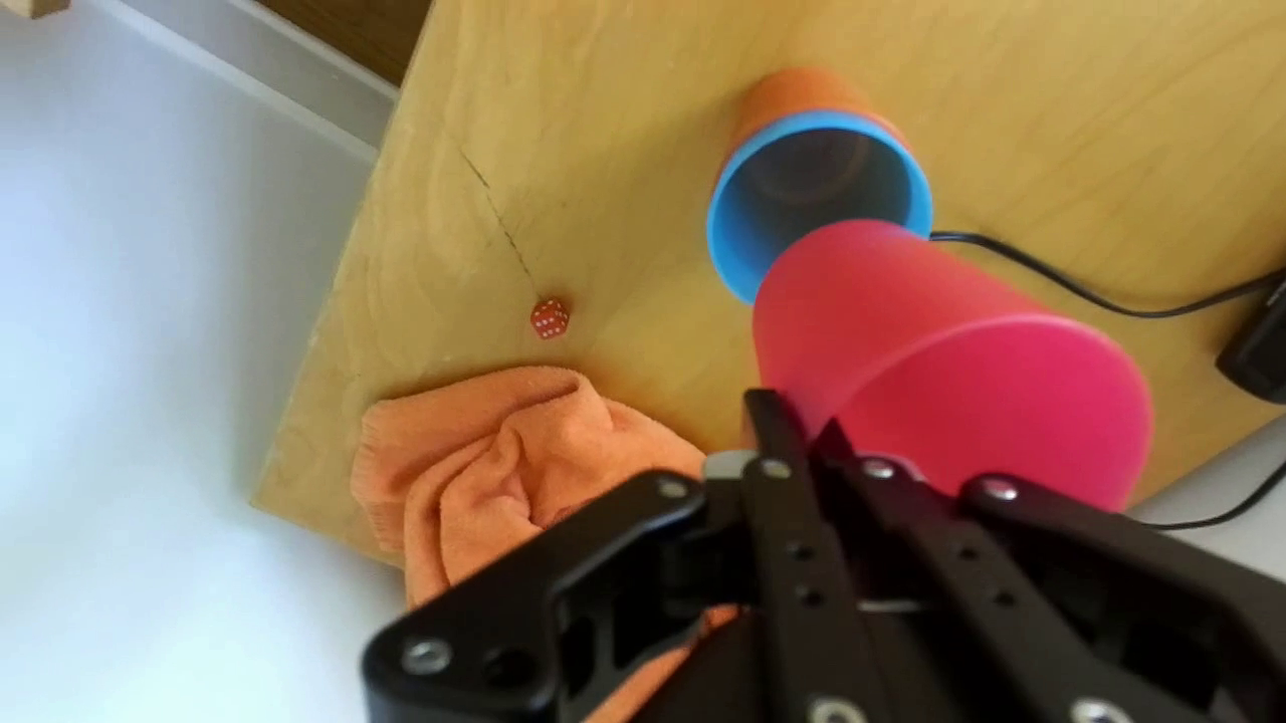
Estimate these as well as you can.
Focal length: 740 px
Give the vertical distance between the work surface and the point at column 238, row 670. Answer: around 3 in
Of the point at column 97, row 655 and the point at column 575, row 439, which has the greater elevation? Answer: the point at column 97, row 655
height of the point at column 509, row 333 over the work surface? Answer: around 0 in
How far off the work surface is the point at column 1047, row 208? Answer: around 0 in
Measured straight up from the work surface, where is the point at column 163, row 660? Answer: around 4 in
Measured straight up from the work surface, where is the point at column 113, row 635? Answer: around 4 in
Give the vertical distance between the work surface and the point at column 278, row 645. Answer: around 2 in
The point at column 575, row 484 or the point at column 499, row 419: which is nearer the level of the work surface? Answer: the point at column 499, row 419
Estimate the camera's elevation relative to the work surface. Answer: around 13 in
